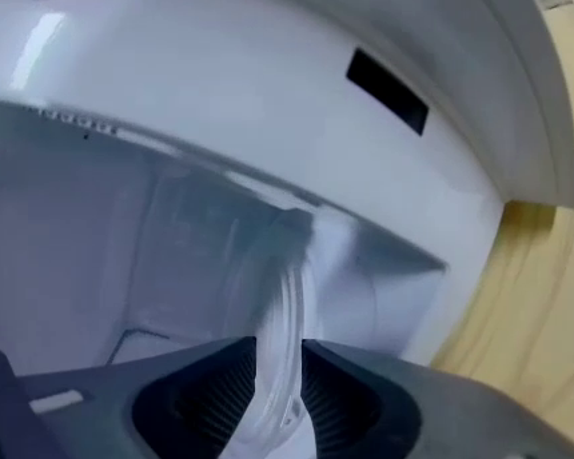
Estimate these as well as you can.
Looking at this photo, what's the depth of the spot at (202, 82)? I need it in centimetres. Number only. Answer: 2.9
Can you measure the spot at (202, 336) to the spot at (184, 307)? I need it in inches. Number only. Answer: 2.5
